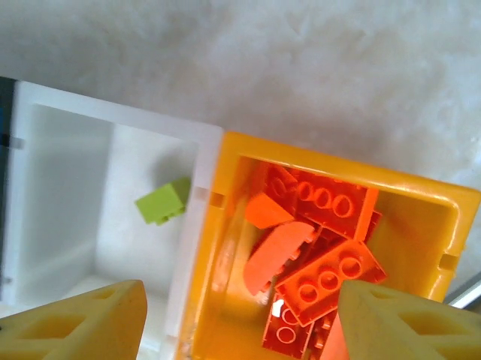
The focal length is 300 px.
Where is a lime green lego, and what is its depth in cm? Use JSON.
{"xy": [164, 204], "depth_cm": 20.5}
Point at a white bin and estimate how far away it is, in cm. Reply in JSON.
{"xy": [91, 155], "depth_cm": 22.7}
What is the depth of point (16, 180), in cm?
17.1
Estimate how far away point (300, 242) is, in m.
0.187
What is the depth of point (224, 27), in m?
0.212
